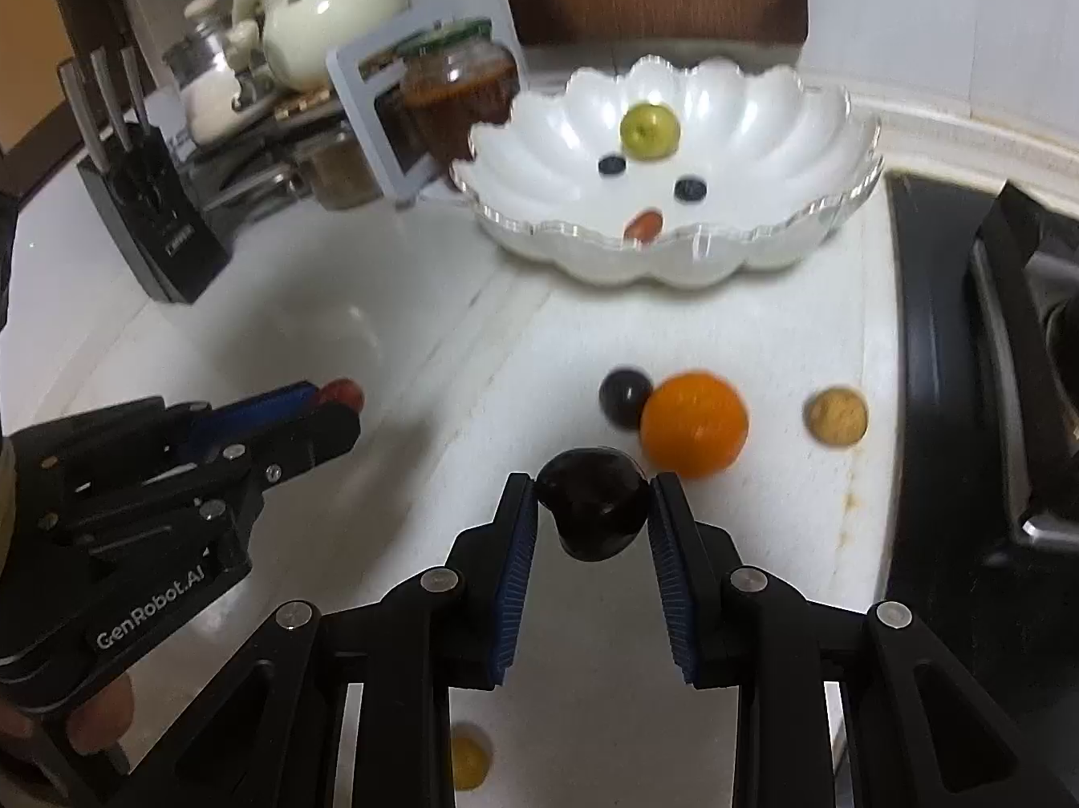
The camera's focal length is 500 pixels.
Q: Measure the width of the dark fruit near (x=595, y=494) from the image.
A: It's about 0.9in across.
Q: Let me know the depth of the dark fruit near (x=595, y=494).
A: 4.4in or so.
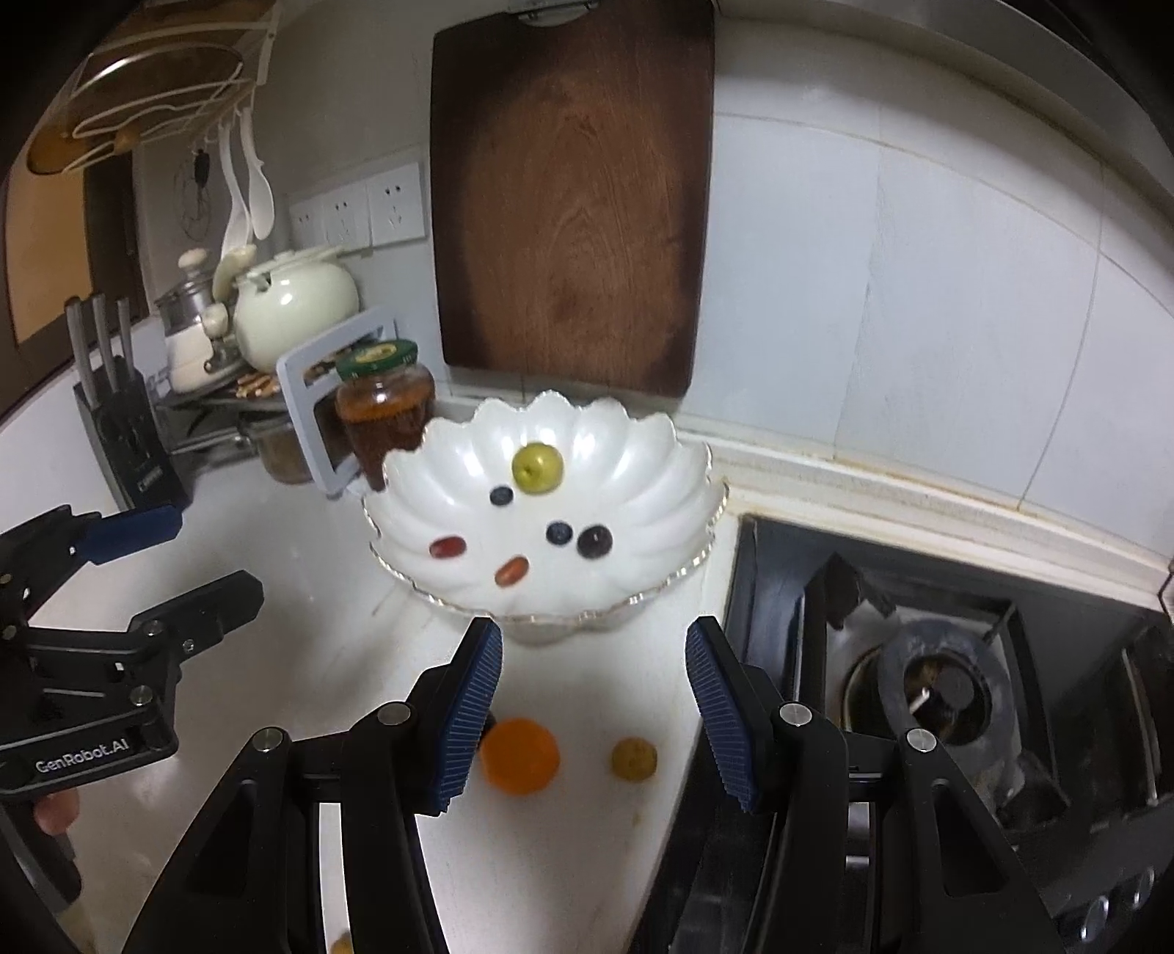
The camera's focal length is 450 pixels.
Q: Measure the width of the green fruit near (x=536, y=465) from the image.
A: It's about 1.8in across.
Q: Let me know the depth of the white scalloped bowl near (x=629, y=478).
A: 17.0in or so.
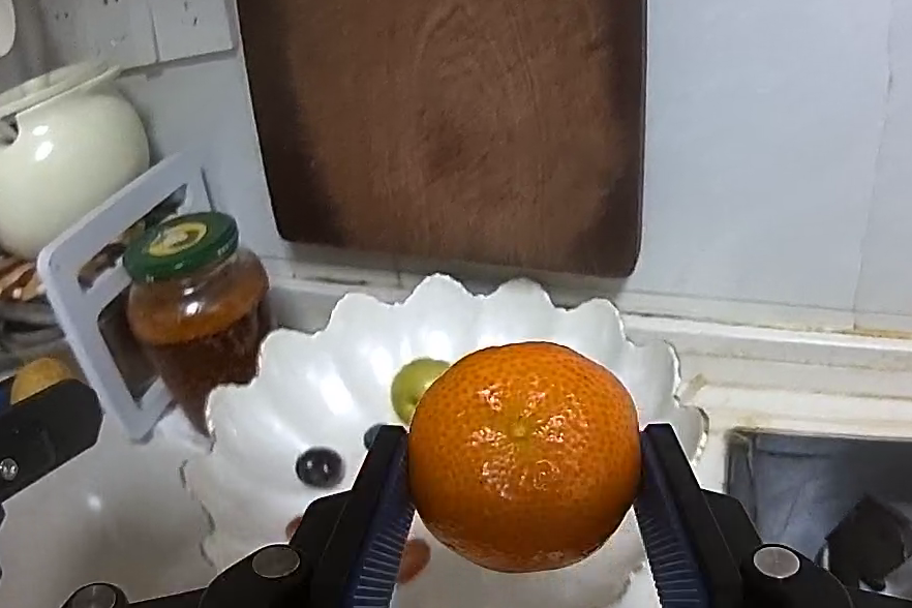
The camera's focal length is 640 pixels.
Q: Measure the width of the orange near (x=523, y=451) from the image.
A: It's about 1.6in across.
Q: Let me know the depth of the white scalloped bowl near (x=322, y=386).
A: 16.1in or so.
